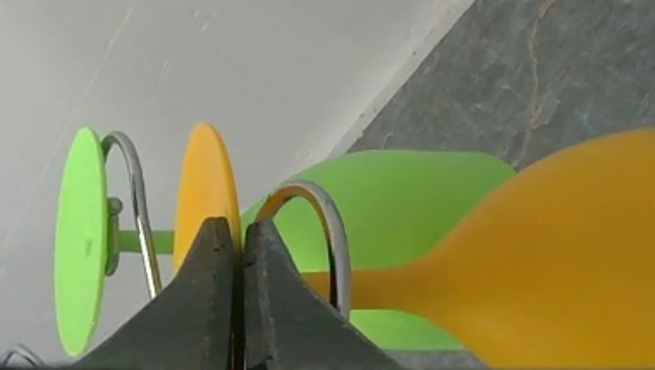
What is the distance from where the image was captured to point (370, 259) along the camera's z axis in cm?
24.6

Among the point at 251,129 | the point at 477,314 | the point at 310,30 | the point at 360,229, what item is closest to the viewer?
the point at 477,314

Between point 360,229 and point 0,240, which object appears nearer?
point 360,229

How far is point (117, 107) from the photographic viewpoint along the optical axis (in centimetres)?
60.2

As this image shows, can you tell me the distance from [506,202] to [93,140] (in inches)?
4.83

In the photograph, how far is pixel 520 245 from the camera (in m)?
0.178

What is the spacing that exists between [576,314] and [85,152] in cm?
15.2

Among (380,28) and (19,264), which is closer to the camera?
(380,28)

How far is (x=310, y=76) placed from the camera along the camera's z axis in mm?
639

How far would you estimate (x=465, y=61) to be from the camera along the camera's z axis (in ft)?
1.921

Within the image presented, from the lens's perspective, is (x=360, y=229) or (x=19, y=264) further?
(x=19, y=264)

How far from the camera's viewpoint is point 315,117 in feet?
2.234

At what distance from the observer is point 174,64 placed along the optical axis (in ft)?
1.921

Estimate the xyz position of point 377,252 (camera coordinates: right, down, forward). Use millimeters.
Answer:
(16, 22, 247)

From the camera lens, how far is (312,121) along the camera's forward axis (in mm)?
682

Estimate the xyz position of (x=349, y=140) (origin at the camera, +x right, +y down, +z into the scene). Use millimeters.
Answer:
(19, -41, 682)

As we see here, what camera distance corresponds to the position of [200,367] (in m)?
0.077

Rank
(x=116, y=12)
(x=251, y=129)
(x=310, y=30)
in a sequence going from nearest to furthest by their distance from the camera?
(x=116, y=12), (x=310, y=30), (x=251, y=129)

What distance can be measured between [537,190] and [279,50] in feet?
1.457

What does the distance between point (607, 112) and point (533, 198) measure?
0.332 meters

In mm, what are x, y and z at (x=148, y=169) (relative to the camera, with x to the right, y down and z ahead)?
(-164, -14, 667)
